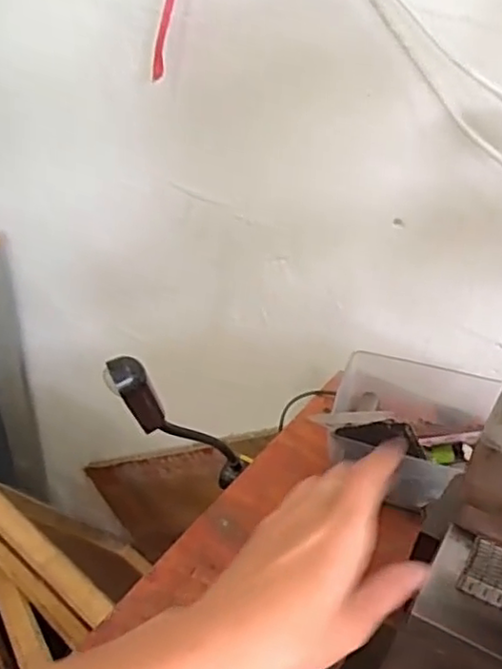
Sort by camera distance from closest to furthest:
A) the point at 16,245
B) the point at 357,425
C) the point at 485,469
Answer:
the point at 485,469 → the point at 357,425 → the point at 16,245

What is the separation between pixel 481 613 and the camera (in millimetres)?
314

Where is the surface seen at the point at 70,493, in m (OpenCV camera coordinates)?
(-0.324, 0.289, 1.166)

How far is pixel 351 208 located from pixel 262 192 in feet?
0.328

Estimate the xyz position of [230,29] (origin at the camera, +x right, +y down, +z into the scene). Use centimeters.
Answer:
(-1.6, -26.7, 61.6)

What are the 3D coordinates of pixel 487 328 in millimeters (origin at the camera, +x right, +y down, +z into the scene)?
(208, -4, 569)

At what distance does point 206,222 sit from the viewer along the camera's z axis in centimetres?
72.0

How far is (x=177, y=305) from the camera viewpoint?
789mm

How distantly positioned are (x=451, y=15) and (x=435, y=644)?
16.98 inches

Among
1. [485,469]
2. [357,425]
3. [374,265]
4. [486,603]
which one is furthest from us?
[374,265]

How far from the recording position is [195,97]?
2.186 ft

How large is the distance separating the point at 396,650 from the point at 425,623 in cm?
2.1

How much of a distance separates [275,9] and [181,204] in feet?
0.707

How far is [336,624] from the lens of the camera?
0.894ft

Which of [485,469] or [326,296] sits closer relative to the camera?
[485,469]

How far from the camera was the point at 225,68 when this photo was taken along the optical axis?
63.8 centimetres

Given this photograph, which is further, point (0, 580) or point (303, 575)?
point (0, 580)

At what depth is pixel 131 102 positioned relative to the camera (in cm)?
70.1

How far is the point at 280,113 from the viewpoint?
63.0 centimetres

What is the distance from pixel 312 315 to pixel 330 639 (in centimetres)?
45.6

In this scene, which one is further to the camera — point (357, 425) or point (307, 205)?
point (307, 205)

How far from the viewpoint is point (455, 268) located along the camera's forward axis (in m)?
0.577

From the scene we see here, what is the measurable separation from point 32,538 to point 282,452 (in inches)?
12.45
